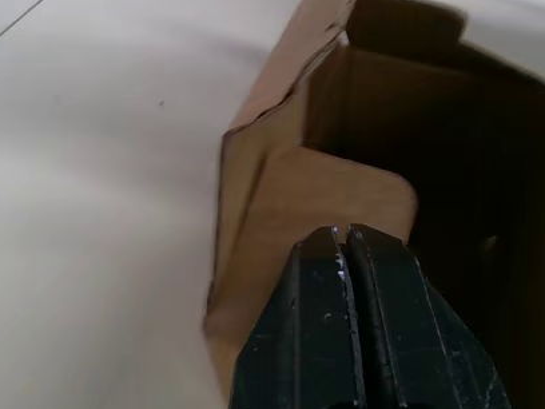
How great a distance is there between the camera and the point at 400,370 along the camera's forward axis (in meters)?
0.059

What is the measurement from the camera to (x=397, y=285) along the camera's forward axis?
0.228 feet

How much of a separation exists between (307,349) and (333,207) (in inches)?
2.10

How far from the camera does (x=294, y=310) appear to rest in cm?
6.6

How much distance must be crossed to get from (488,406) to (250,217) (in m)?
0.060

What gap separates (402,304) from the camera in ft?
0.219

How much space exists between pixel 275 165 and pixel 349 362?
6.0cm

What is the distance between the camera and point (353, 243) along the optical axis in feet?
0.289

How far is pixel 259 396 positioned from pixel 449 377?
2.1 centimetres

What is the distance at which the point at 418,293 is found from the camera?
68 mm

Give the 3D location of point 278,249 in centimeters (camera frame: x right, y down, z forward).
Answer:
(0.1, 0.9, 10.3)

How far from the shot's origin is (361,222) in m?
0.110

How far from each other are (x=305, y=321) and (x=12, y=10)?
0.227 meters

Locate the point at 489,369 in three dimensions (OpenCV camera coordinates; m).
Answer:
(0.025, 0.019, 0.060)

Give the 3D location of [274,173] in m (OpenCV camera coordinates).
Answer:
(0.001, -0.007, 0.112)

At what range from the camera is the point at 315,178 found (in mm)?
114

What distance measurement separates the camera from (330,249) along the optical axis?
83 millimetres
